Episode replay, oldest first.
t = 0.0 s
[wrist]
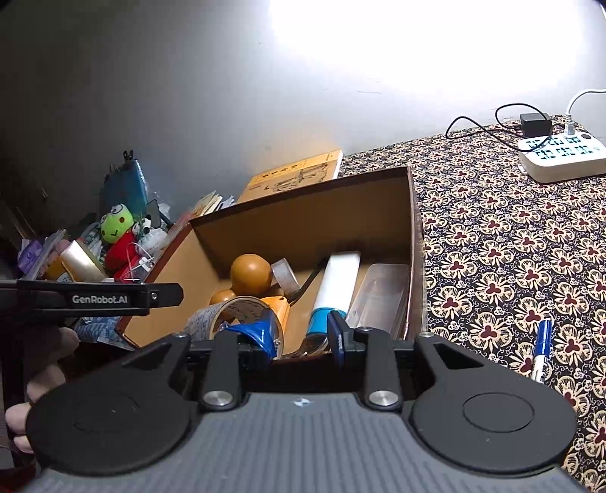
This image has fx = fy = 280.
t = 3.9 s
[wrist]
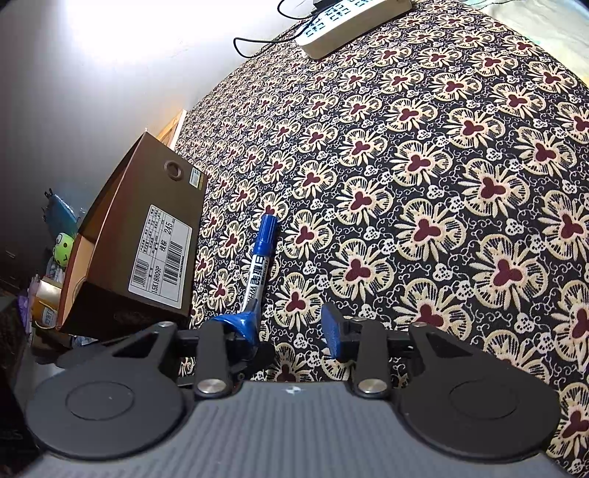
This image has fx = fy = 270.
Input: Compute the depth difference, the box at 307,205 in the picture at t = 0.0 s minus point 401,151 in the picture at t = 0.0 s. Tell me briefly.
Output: Approximately -20.7 cm.
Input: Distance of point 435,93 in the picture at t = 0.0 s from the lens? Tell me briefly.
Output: Approximately 48.7 cm.
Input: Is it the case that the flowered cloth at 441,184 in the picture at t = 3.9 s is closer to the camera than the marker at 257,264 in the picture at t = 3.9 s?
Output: Yes
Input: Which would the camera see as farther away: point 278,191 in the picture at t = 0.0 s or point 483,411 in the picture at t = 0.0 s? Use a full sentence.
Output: I'd go with point 278,191 in the picture at t = 0.0 s.
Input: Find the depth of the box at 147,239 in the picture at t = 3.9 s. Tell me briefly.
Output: Around 24.7 cm.
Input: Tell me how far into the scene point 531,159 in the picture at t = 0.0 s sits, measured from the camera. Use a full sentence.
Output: The camera is 29.7 cm from point 531,159 in the picture at t = 0.0 s.
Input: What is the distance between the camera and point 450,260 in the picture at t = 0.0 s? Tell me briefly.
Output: Approximately 29.3 cm.
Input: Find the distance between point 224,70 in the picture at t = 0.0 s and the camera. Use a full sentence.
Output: Point 224,70 in the picture at t = 0.0 s sits about 56.6 cm away.
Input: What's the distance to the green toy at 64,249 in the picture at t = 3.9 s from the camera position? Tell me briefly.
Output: Approximately 75.6 cm.
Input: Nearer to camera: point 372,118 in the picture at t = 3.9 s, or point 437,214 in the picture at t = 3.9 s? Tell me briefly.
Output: Point 437,214 in the picture at t = 3.9 s, I think.
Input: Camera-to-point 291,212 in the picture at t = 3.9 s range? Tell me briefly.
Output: That's 22.6 cm.
